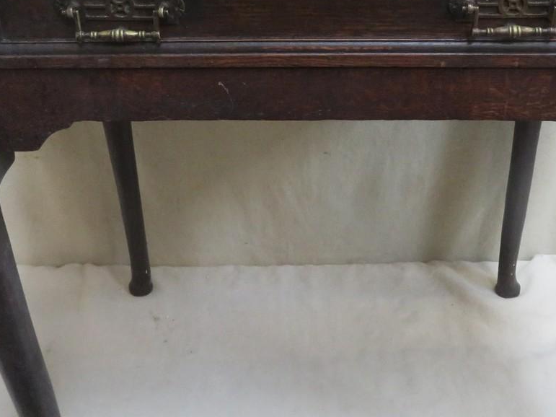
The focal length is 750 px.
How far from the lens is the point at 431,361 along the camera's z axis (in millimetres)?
1294

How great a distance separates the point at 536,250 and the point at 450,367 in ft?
1.29

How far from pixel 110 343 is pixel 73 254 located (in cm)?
27

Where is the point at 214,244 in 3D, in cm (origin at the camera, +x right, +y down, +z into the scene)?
(-13, 7, 154)

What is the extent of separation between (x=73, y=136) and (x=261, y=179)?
363 mm

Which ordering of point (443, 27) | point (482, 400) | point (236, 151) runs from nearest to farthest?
1. point (443, 27)
2. point (482, 400)
3. point (236, 151)

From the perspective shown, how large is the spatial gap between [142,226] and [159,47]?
709mm

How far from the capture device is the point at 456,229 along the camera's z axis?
1.51 m

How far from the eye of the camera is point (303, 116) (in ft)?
2.53

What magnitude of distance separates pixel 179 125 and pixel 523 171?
2.06ft

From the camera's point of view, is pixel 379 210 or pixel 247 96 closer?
pixel 247 96

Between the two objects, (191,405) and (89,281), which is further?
(89,281)

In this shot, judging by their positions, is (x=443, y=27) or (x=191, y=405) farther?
(x=191, y=405)

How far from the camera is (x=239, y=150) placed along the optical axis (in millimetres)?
1437

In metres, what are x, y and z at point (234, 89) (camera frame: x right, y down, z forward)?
(-0.04, -0.12, 0.76)

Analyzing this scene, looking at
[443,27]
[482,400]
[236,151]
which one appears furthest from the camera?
[236,151]

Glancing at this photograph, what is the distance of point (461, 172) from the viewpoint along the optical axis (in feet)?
4.74

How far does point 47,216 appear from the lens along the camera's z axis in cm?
152

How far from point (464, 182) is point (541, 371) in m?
0.39

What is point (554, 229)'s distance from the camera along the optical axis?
4.92 feet

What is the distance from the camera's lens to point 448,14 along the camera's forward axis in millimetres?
714

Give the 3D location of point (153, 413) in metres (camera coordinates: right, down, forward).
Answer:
(-0.20, 0.33, 1.23)

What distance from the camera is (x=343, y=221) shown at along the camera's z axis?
151 centimetres
